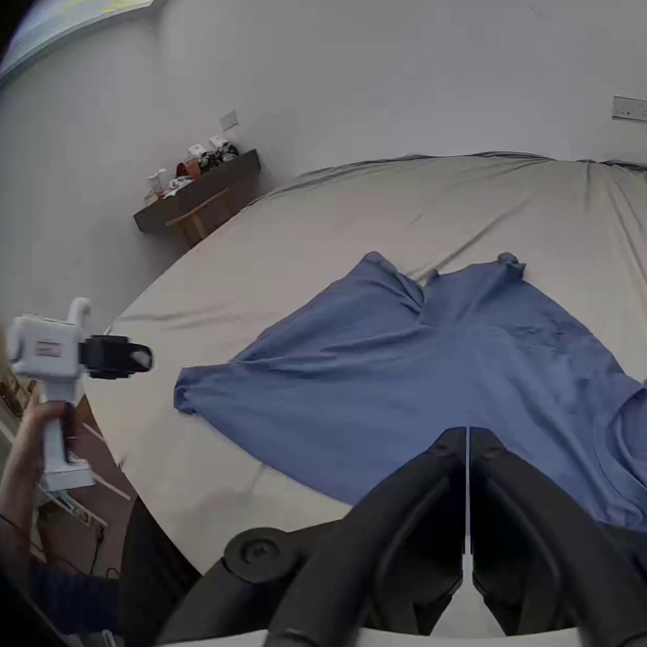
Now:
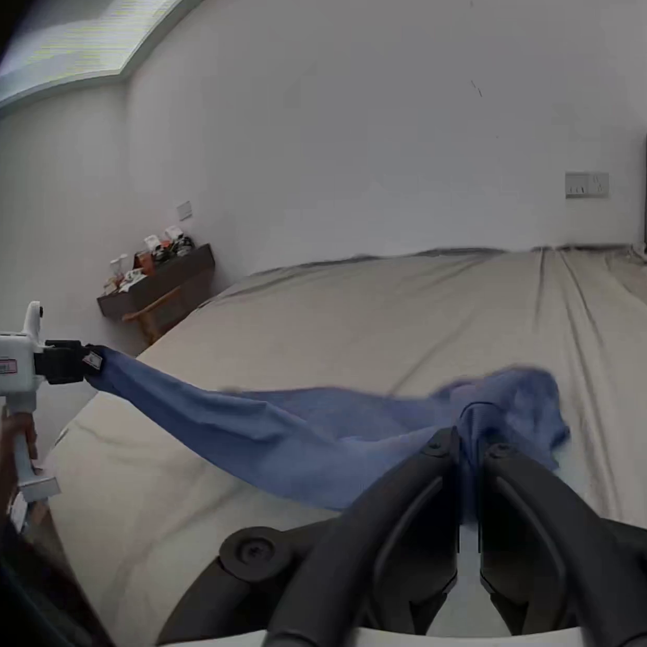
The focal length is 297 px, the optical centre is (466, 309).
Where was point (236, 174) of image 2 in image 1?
[286, 82]
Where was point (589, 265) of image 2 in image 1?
[630, 178]
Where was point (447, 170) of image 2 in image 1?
[503, 81]
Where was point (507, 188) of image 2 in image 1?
[557, 103]
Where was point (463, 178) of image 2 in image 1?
[517, 89]
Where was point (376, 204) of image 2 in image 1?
[431, 107]
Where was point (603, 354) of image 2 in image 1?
[643, 236]
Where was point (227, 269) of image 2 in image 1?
[274, 172]
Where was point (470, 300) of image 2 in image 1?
[525, 189]
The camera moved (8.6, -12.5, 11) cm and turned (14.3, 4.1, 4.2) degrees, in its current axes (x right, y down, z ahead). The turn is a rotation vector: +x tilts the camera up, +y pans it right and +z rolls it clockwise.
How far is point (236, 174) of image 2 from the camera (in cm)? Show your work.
In image 1: (286, 82)
Lens distortion: too large to triangulate
Estimated depth ~ 110.2 cm
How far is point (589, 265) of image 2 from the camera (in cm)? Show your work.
In image 1: (630, 178)
Lens distortion: too large to triangulate
Estimated depth ~ 95.2 cm
